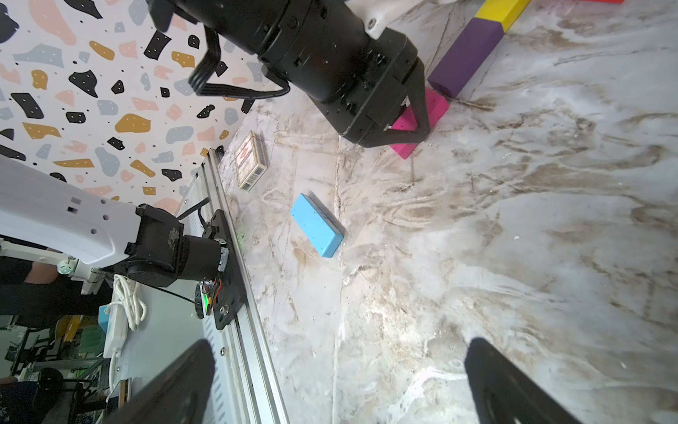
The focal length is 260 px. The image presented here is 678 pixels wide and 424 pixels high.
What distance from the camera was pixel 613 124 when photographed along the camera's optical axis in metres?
0.159

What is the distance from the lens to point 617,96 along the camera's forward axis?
16.1 centimetres

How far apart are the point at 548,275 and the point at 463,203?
0.070m

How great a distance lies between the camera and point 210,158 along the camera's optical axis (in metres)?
0.617

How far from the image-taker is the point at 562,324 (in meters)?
0.154

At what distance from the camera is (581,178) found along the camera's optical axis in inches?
6.44

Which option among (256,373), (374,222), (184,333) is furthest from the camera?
(184,333)

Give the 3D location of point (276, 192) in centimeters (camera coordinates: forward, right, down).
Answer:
(39.4, -9.4, -2.8)

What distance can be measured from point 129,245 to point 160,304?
325 mm

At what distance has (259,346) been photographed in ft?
1.080

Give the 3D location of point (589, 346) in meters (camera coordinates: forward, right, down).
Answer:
(0.145, 0.139, 0.069)

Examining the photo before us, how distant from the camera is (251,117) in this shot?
1.719ft

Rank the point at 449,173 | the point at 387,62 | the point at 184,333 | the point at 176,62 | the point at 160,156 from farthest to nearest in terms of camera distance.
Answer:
the point at 160,156 > the point at 176,62 > the point at 184,333 > the point at 449,173 > the point at 387,62

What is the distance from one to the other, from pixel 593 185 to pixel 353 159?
8.04 inches

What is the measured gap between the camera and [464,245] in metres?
0.200

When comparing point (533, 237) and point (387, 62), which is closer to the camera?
point (387, 62)

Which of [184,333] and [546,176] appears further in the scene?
[184,333]

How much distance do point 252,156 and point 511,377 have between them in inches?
16.86

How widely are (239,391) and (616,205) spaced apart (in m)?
0.395

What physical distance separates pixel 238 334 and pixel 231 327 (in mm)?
19

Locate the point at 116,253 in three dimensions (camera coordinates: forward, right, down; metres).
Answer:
(0.308, -0.259, 0.045)

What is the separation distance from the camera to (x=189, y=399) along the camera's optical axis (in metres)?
0.083
